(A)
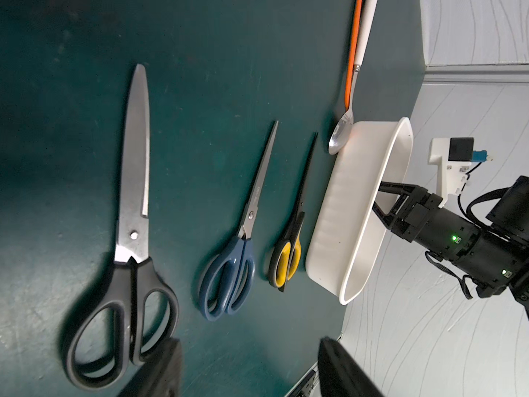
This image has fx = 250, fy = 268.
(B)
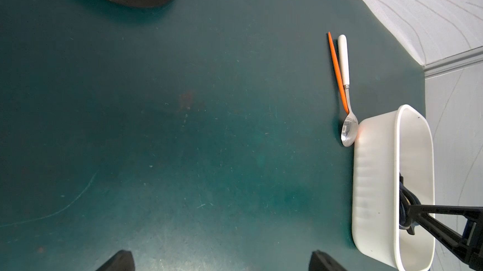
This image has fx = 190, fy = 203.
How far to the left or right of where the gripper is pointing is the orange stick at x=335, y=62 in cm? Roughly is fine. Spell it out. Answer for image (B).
right by eighteen centimetres
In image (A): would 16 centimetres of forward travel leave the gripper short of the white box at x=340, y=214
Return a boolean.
true
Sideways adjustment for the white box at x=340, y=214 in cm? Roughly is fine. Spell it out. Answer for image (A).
right by eleven centimetres
